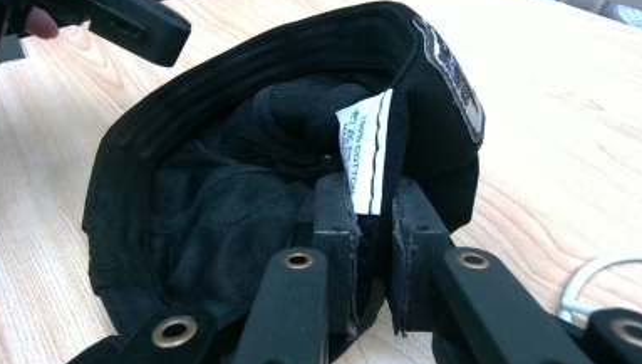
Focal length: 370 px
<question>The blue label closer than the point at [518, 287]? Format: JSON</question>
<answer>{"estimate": null}</answer>
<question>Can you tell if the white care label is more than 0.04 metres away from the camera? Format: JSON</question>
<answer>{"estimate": true}</answer>
